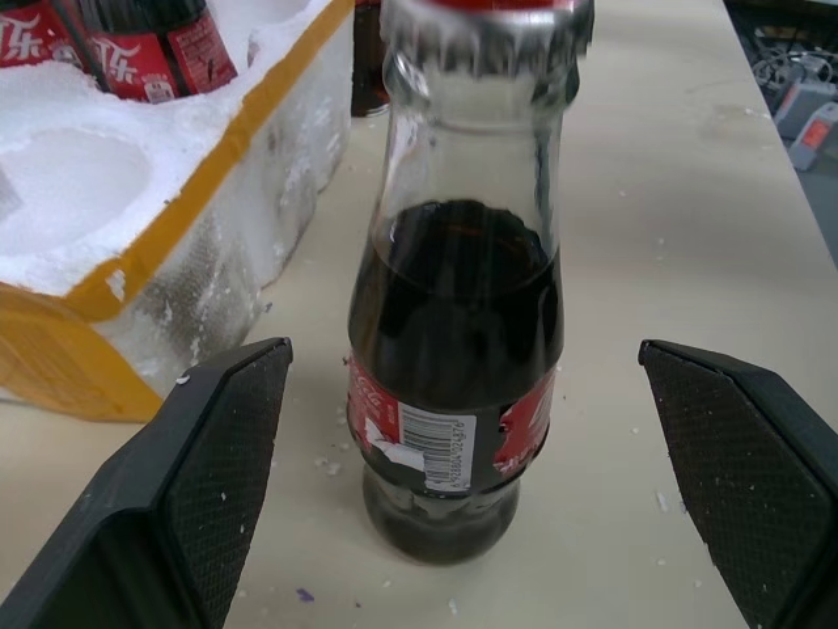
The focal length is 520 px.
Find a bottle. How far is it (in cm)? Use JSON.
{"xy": [458, 334], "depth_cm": 11.2}
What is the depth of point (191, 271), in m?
0.197
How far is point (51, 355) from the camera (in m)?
0.172
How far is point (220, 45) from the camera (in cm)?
22.1
